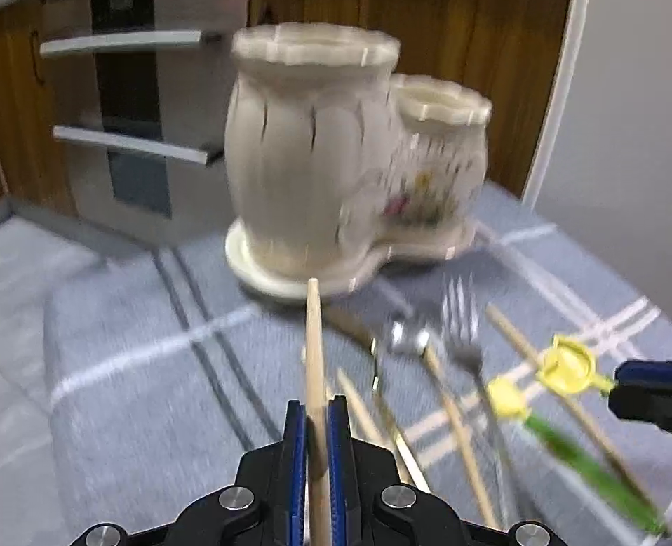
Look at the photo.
Q1. Depth of the surface at (27,113) from the viewer?
A1. 89.0 centimetres

Q2. Say whether the surface at (400,40) sits closer to the lens than the surface at (194,385) does. Reply YES or NO.
A2. NO

Q3. Is the surface at (640,278) more distant from the camera than 90 centimetres? Reply YES or NO.
A3. NO

Q4. How far into the scene is the surface at (384,301), counting from the camera?
A4. 28.0 centimetres

